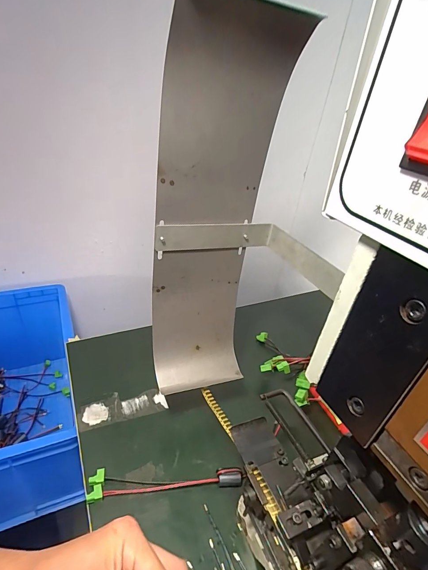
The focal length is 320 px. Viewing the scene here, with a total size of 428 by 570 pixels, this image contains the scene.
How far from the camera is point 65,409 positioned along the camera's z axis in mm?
710

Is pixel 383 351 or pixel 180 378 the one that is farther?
pixel 180 378

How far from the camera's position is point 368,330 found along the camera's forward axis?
17.0 centimetres

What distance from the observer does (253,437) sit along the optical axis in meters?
0.345

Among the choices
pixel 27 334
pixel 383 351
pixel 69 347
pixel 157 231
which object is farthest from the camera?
pixel 27 334

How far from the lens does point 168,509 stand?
35.4 cm

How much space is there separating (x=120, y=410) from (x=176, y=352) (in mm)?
133

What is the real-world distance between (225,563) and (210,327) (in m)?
0.261

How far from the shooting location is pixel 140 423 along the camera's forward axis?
17.30 inches

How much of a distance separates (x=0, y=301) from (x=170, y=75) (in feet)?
2.101

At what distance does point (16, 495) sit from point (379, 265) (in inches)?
22.11

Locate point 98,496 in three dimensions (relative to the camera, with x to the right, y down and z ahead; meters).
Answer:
(-0.134, 0.247, 0.351)

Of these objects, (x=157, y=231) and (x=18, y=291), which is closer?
(x=157, y=231)

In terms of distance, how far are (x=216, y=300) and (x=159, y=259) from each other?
10.3 cm

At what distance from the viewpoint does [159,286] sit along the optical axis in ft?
1.262

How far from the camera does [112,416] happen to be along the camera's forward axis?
1.462 ft

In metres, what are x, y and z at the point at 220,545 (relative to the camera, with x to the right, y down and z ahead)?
(0.007, 0.282, 0.330)

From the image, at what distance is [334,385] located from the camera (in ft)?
0.658

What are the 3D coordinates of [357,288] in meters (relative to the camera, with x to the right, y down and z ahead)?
(0.076, 0.002, 0.173)

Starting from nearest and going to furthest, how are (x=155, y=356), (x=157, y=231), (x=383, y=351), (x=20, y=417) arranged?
(x=383, y=351)
(x=157, y=231)
(x=155, y=356)
(x=20, y=417)

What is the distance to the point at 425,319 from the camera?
14.3 centimetres

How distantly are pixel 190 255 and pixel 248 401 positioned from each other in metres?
0.274

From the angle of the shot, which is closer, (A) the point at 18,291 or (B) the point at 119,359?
(B) the point at 119,359
